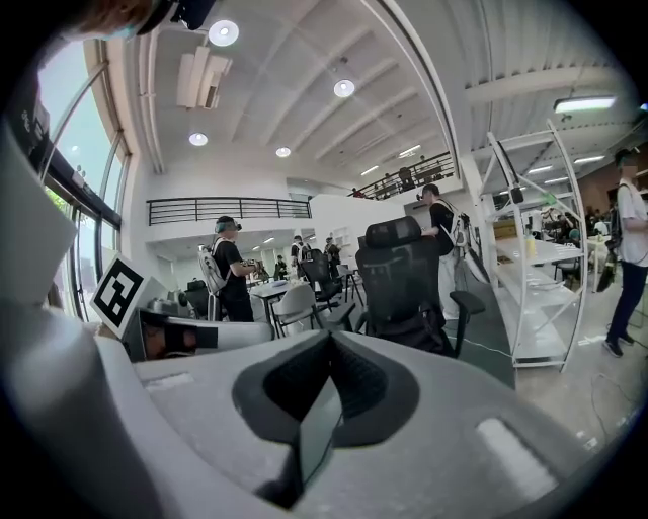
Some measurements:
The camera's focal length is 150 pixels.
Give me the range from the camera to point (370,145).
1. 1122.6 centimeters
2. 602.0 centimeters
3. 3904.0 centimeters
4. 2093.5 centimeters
2
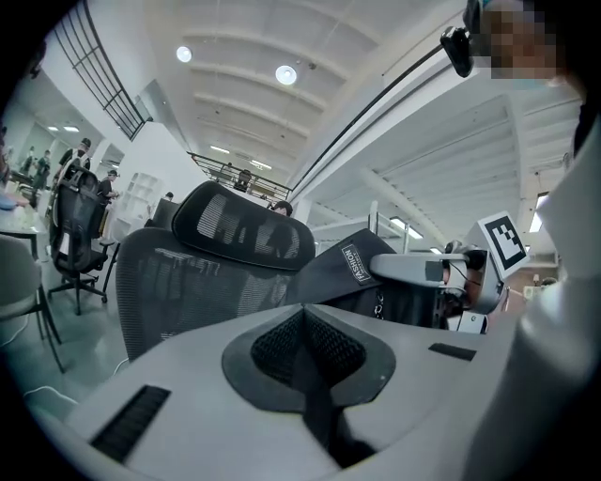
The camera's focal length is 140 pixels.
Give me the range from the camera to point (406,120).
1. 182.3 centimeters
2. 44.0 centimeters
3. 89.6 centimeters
3
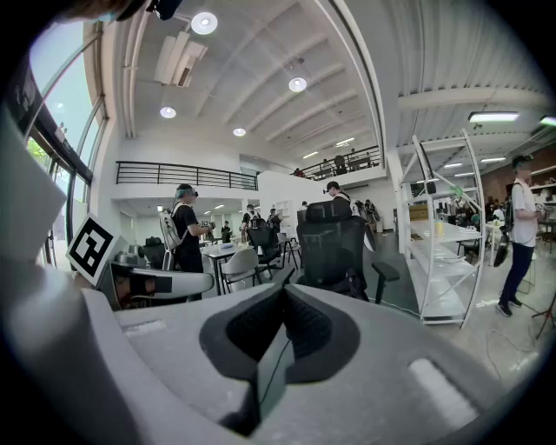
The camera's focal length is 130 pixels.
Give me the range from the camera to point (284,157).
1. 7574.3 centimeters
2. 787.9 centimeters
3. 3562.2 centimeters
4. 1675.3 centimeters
2
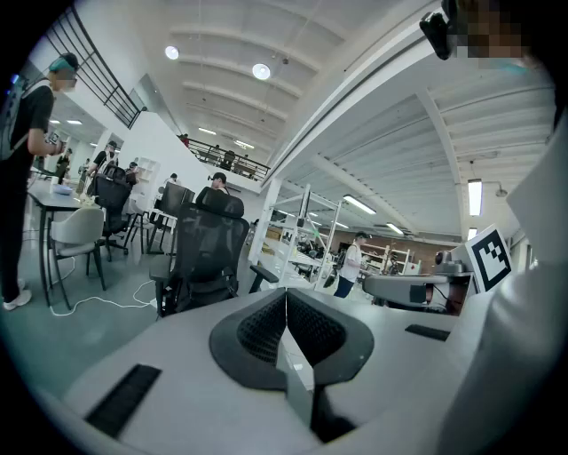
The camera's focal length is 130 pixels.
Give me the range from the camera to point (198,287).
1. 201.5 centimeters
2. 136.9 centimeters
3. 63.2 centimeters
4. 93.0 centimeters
3
